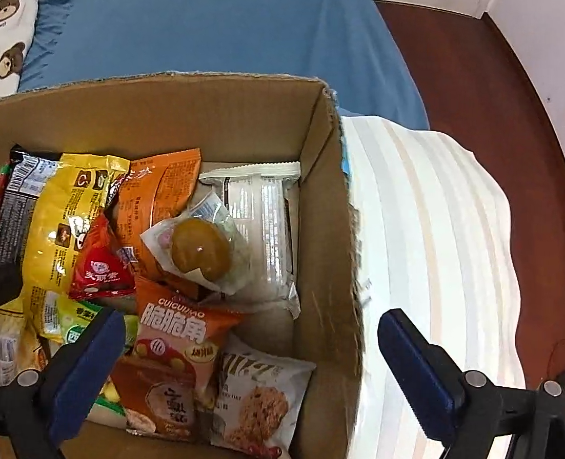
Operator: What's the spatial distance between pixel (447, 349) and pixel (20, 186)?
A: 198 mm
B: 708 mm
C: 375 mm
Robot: C: 375 mm
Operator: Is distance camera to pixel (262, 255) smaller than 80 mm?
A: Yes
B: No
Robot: B: No
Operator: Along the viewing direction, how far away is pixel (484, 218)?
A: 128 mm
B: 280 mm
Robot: B: 280 mm
